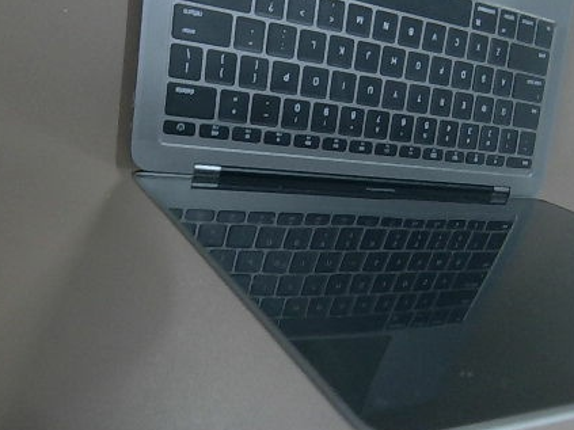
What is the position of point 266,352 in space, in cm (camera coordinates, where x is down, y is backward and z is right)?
(8.1, -37.2, -1.2)

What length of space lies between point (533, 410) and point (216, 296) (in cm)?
20.9

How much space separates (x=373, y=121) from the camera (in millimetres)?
373

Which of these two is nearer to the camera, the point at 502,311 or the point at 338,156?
the point at 502,311

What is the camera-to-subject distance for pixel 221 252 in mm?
231

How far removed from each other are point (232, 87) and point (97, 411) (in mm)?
182

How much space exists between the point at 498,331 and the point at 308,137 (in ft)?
0.562

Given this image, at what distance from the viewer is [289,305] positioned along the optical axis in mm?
199

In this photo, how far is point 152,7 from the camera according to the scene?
29.6 cm

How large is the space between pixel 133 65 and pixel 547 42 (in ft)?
0.949

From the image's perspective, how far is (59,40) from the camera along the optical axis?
28.4 centimetres

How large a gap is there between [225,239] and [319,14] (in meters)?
0.157

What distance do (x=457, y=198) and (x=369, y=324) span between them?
0.219 m

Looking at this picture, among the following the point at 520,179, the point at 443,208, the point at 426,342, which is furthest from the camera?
the point at 520,179

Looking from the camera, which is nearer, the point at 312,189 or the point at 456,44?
the point at 312,189

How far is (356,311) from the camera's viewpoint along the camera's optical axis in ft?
0.676

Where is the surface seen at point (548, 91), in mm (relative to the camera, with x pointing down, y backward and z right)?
(-86, -447, 183)

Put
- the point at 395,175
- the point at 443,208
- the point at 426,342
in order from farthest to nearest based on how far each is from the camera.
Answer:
1. the point at 395,175
2. the point at 443,208
3. the point at 426,342

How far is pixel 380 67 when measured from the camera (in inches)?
14.50

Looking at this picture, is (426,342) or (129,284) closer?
(426,342)

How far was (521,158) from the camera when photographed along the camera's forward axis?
44.4 cm

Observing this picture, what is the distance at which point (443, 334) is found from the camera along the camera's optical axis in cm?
20.2

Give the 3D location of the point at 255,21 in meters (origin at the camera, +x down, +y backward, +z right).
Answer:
(-0.100, -0.324, -0.016)
